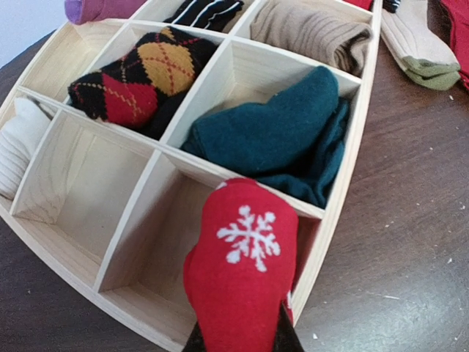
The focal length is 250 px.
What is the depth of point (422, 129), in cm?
16.2
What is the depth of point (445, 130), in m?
0.161
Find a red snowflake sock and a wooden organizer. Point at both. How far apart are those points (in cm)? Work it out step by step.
Red snowflake sock: pixel (239, 265), depth ≈ 7.1 cm
Wooden organizer: pixel (106, 192), depth ≈ 15.7 cm
Gap in the image plane ≈ 9.7 cm
Depth gap = 15.7 - 7.1 = 8.6 cm
Straight-line distance = √(gap in the image plane² + depth gap²) = √(9.7² + 8.6²) = 13.0 cm
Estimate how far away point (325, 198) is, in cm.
10.7
